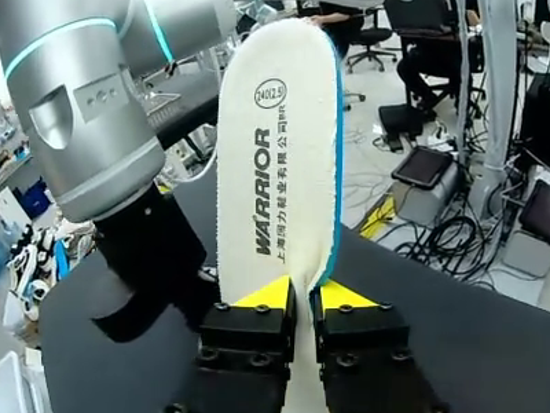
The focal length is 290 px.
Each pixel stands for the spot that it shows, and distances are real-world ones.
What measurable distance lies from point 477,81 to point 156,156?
8.991ft

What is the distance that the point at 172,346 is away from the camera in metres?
0.41

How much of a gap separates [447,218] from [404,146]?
0.85 metres

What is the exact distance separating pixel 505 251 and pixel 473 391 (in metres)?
0.90

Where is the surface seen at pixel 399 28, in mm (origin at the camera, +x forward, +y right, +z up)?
(1348, 711, 1032)

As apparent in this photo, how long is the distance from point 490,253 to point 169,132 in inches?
58.50

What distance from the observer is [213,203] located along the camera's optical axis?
2.146 feet

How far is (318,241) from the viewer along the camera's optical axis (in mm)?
112

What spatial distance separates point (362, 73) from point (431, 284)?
326.7 centimetres

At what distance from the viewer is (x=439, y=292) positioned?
34.0cm

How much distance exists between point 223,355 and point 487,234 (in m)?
1.27

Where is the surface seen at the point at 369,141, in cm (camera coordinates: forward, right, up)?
(200.0, 68.4, 47.2)

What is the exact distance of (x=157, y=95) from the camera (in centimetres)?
137.9

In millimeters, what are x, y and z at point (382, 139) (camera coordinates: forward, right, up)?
(1953, 776, 475)

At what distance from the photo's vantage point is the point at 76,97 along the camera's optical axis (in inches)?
5.29

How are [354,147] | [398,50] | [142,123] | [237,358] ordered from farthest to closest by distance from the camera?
[398,50], [354,147], [142,123], [237,358]

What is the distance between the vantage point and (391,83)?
104.02 inches

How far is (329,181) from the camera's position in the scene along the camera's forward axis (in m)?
0.11

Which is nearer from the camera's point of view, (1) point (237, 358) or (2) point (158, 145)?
(1) point (237, 358)

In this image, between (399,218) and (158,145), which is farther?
(399,218)

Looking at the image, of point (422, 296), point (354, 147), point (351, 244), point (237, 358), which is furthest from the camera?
point (354, 147)

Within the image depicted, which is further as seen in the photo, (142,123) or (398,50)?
(398,50)

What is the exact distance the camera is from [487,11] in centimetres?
50.2
